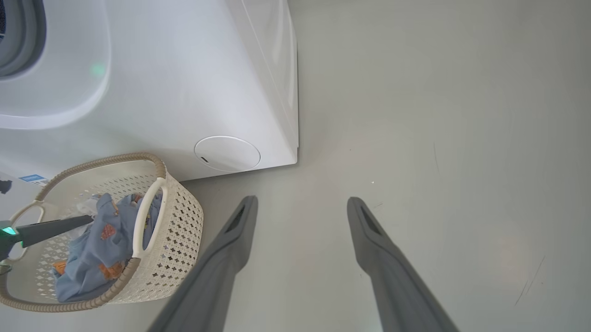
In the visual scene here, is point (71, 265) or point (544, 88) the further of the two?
point (544, 88)

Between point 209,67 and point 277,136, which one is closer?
point 209,67

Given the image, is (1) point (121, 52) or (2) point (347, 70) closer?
(1) point (121, 52)

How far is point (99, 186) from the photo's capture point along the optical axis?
1.358ft

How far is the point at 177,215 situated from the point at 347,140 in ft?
1.003

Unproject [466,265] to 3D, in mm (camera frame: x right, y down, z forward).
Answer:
(216, 128, 277)

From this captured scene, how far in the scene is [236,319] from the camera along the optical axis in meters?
0.317

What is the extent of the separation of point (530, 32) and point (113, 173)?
0.840m

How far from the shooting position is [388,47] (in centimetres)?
51.9

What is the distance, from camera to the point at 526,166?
31.3 cm

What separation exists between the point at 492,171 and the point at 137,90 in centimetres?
48.0

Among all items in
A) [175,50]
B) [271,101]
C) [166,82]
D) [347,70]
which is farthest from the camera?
[347,70]

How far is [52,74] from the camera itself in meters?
0.252

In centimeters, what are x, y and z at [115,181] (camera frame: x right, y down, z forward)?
(-32.2, 3.3, 40.7)

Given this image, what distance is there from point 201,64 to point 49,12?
0.142 m

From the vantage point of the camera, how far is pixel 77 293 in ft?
0.889

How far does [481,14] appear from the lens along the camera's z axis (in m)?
0.494

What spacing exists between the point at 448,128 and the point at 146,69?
43.5 cm

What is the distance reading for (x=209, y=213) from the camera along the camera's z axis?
417 mm

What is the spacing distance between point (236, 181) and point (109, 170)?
215mm

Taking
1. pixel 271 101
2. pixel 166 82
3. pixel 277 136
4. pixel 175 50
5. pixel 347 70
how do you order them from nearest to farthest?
pixel 175 50, pixel 166 82, pixel 271 101, pixel 277 136, pixel 347 70

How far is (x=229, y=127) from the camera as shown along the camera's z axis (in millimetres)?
309

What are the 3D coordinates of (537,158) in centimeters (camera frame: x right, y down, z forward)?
(35.2, -0.7, 31.4)
